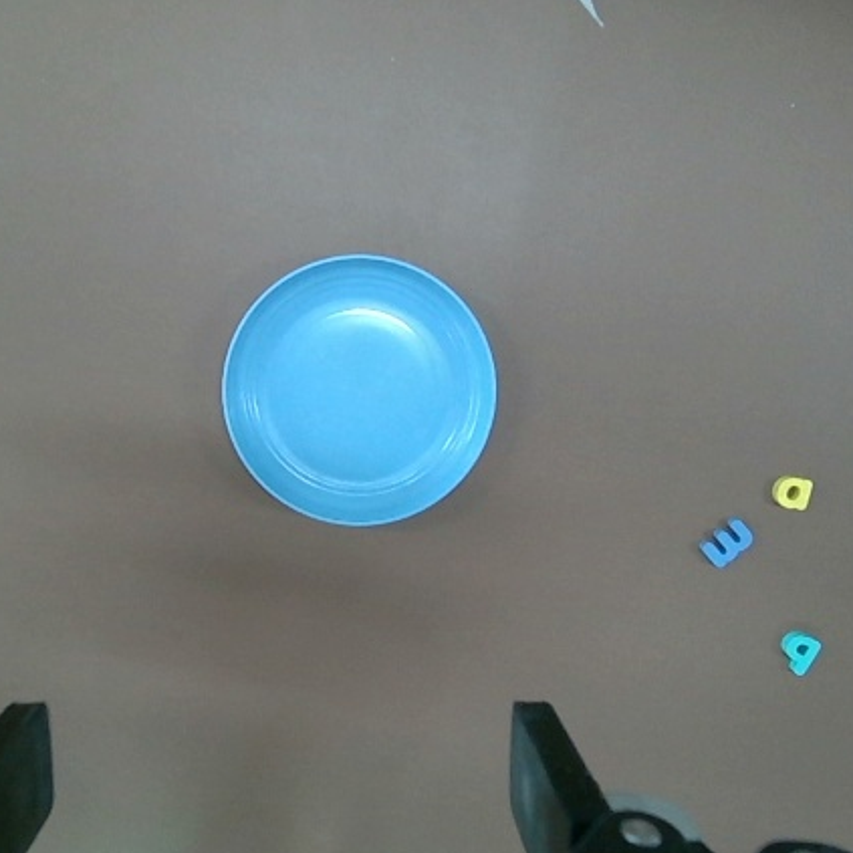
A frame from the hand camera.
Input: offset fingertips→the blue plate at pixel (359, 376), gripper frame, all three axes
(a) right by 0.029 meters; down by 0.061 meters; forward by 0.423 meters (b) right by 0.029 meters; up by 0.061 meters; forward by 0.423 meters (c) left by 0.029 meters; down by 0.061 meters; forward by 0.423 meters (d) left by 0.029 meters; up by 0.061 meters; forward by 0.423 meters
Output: b
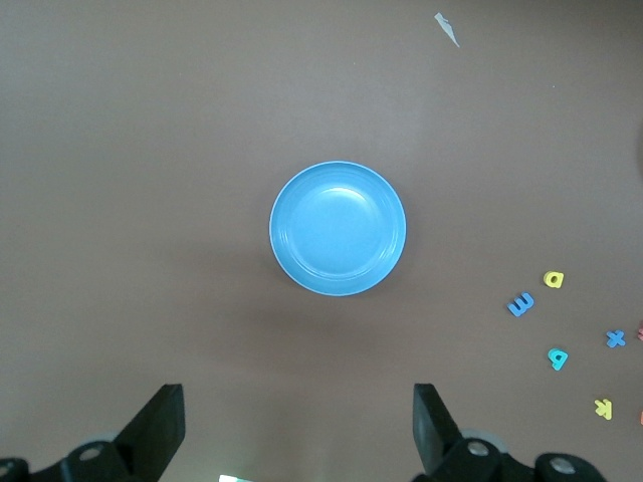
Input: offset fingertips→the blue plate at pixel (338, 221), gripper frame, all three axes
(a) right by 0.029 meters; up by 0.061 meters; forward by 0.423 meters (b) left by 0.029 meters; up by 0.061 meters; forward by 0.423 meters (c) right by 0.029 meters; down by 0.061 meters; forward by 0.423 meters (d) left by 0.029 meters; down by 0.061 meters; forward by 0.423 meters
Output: a
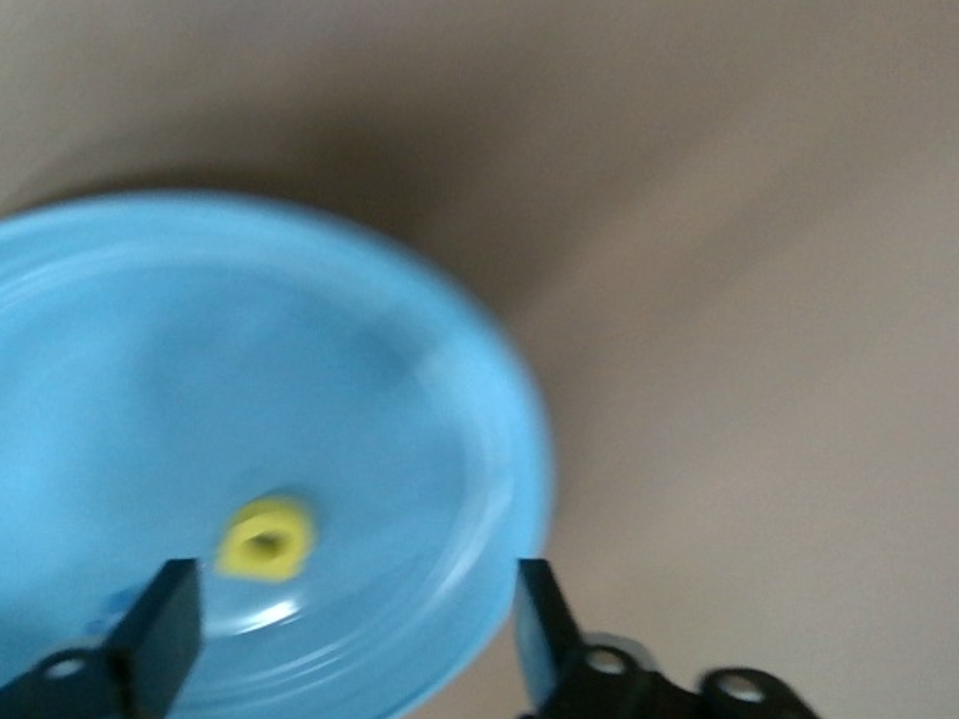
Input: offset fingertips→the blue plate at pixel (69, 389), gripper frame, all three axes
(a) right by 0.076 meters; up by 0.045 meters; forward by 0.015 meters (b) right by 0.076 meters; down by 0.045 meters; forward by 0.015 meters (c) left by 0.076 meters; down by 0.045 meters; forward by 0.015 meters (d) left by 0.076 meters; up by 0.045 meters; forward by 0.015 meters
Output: d
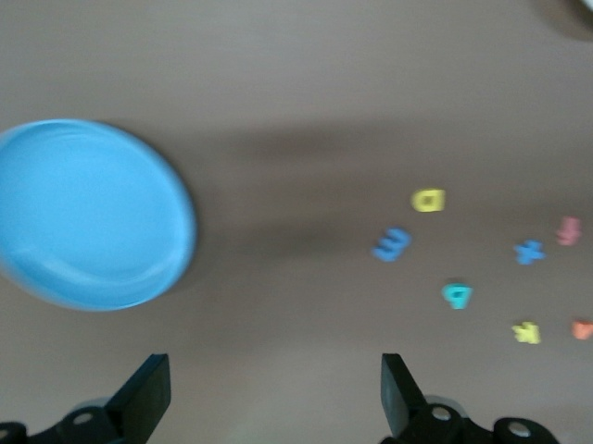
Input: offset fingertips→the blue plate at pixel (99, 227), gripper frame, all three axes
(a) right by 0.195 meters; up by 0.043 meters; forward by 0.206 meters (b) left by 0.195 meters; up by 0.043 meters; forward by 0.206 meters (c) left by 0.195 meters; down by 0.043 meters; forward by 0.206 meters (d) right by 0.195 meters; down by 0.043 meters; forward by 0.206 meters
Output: b
